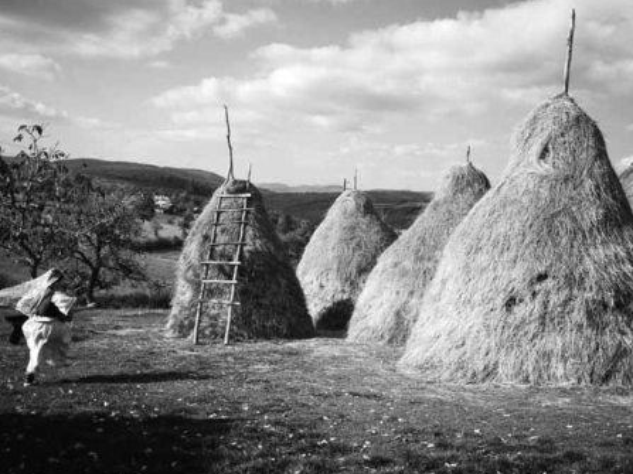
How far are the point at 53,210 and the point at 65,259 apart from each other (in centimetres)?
236

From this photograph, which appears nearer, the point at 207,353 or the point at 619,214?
the point at 619,214

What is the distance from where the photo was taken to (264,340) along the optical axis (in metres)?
17.5

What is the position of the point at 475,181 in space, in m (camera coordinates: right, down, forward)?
(5.74, -1.98, 18.65)

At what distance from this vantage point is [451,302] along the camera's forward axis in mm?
12766

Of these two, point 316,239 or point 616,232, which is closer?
point 616,232

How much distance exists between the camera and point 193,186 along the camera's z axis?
189 ft

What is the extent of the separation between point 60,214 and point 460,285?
20.4m

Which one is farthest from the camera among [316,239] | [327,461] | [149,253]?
[149,253]

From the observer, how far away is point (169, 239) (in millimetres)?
37032

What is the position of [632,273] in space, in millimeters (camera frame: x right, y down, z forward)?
(7217, 844, 11544)

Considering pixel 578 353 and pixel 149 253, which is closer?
pixel 578 353

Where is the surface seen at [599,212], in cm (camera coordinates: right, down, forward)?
(682, -58, 1223)

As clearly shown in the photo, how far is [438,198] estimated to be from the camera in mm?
18566

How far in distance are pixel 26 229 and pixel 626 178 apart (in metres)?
23.9

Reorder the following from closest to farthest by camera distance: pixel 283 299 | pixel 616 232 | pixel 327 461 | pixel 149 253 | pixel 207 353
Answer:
pixel 327 461 → pixel 616 232 → pixel 207 353 → pixel 283 299 → pixel 149 253

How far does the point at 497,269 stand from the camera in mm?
12185

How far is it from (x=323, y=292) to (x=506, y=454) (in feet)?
52.6

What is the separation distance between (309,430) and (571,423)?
4.18m

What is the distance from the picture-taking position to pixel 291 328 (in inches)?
716

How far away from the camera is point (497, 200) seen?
13.2 meters

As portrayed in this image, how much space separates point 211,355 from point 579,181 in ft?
35.4

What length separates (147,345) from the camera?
15.9 m
